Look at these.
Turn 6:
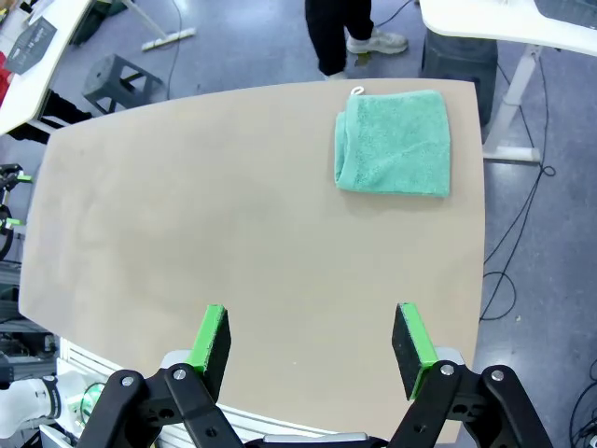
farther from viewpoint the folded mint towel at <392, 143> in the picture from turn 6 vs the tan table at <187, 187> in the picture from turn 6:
tan table
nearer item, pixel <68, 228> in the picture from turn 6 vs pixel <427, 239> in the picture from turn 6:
pixel <427, 239> in the picture from turn 6
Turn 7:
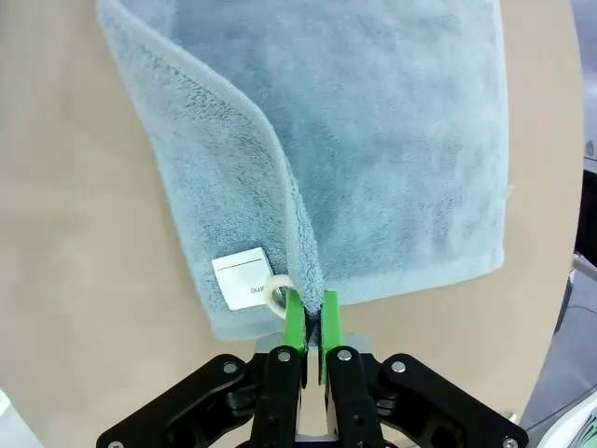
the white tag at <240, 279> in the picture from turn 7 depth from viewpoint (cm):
20
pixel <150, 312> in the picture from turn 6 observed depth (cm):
61
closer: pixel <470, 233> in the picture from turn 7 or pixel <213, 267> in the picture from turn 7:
pixel <213, 267> in the picture from turn 7
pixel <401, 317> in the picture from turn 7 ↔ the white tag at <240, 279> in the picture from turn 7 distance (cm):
13
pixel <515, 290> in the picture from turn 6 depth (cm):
118
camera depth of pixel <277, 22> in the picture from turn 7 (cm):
17
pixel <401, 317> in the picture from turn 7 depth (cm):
24
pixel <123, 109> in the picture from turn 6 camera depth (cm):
194
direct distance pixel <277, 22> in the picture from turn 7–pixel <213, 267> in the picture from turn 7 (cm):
15
